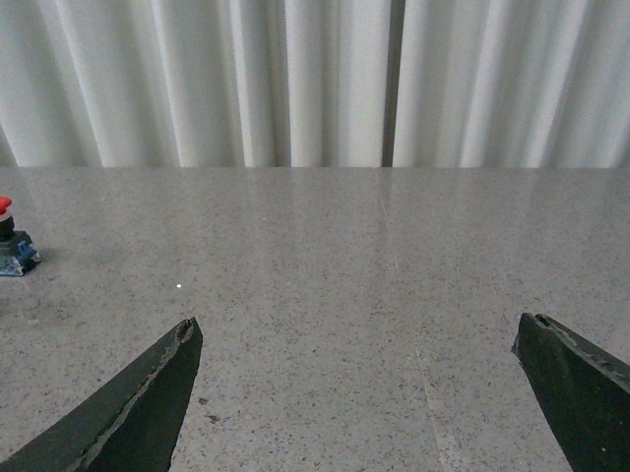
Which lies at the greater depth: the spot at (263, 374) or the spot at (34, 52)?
spot at (34, 52)
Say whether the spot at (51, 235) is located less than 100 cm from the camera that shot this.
yep
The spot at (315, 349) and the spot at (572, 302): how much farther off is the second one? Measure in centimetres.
5.0
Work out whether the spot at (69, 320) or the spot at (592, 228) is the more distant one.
spot at (592, 228)
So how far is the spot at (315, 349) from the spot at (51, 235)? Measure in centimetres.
37.8
